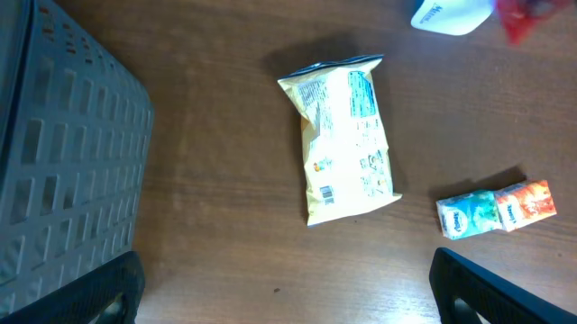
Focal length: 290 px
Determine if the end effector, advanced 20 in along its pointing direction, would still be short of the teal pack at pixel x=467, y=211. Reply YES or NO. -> NO
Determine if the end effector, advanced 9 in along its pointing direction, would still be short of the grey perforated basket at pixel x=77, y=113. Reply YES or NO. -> NO
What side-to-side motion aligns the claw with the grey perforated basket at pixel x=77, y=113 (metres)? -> left 0.157
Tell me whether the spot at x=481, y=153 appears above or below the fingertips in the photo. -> above
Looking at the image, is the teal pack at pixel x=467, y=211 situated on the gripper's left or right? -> right
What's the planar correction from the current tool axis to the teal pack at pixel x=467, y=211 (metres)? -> right 0.242, down 0.161
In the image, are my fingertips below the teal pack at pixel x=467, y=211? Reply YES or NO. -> YES
